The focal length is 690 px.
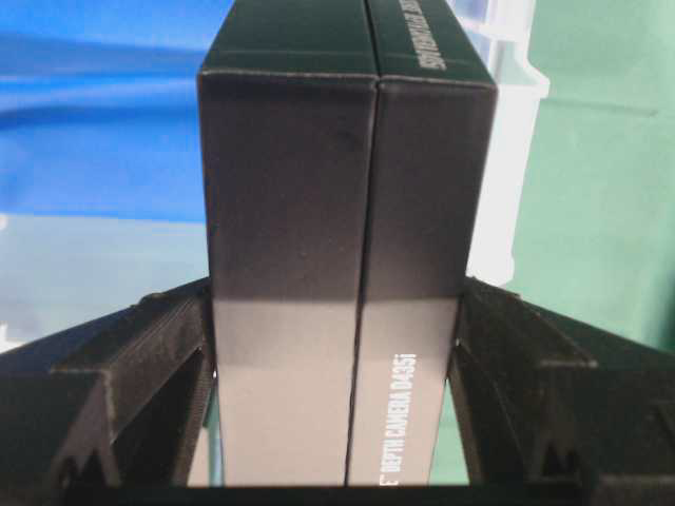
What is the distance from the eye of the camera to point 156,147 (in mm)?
393

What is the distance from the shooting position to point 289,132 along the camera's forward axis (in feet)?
0.347

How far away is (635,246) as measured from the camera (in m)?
0.455

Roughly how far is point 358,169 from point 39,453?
62mm

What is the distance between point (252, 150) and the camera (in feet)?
0.353

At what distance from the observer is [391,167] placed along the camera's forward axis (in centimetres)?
11.1

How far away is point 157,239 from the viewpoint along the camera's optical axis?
1.409 feet

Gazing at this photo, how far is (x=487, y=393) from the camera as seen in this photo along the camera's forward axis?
127 mm

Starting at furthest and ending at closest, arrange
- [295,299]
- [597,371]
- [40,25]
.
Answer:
[40,25]
[295,299]
[597,371]

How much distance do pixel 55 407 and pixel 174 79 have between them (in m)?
0.326

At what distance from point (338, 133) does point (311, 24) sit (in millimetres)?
30

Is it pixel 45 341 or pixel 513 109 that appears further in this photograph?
pixel 513 109

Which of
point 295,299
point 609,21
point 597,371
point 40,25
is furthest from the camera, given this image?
point 609,21

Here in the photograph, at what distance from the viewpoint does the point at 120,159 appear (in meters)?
0.395

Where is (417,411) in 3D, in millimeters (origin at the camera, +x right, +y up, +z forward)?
(18, -32, 146)

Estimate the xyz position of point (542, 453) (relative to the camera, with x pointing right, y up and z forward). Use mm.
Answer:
(30, -28, 98)

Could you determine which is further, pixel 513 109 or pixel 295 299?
pixel 513 109

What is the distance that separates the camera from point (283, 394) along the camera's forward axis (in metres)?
0.142

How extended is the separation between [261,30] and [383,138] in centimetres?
3.2

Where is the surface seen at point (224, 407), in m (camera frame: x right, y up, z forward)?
(-0.023, -0.031, 0.144)

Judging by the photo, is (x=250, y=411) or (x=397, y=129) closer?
(x=397, y=129)

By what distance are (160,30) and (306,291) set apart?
29.1 centimetres

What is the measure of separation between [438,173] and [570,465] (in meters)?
0.050
